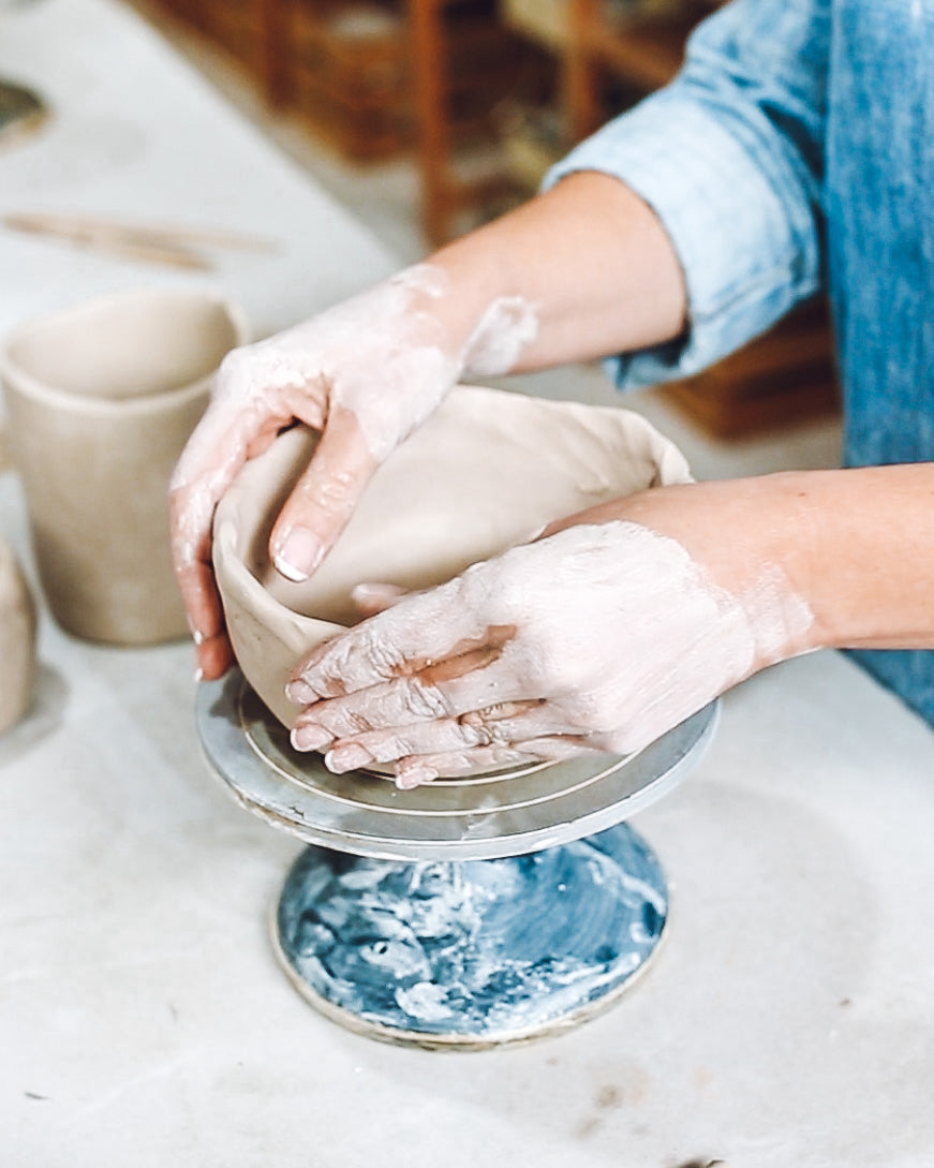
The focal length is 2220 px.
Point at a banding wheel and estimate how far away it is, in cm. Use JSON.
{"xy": [457, 881], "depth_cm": 82.2}
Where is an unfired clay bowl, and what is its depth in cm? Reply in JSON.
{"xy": [420, 513], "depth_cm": 86.1}
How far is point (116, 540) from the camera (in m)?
0.946
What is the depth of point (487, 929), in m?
0.816
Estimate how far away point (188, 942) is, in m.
0.844
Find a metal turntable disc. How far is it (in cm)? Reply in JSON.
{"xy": [435, 802], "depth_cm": 77.0}
